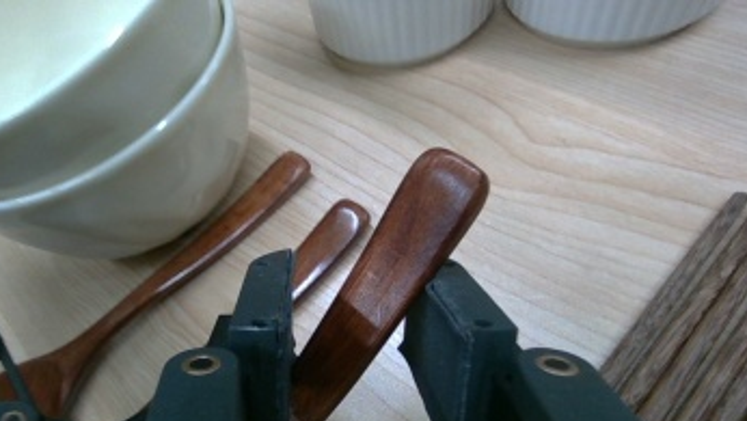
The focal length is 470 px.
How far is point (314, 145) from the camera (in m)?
0.200
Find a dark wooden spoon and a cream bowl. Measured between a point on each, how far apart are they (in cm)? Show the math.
Dark wooden spoon: pixel (439, 199), depth ≈ 8.1 cm
Cream bowl: pixel (581, 22), depth ≈ 17.9 cm
Gap in the image plane ≈ 11.5 cm
Depth gap = 17.9 − 8.1 = 9.8 cm
Straight-line distance = √(gap in the image plane² + depth gap²) = √(11.5² + 9.8²) = 15.1 cm
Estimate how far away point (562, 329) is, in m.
0.138
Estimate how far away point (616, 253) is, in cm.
14.5
